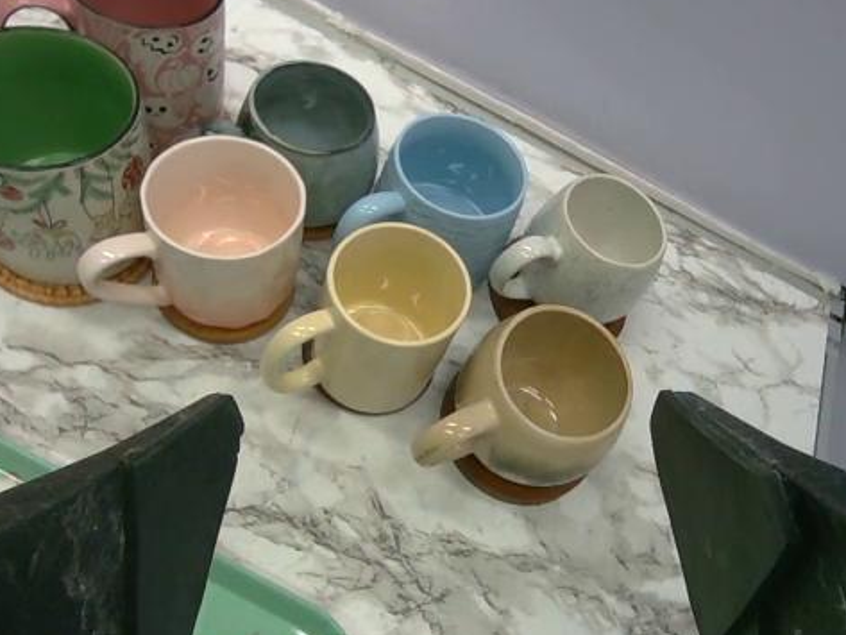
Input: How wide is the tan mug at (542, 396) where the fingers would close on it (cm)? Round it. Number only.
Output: 9
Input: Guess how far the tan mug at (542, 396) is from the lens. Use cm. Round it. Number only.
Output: 47
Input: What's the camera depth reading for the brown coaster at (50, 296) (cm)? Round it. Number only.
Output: 43
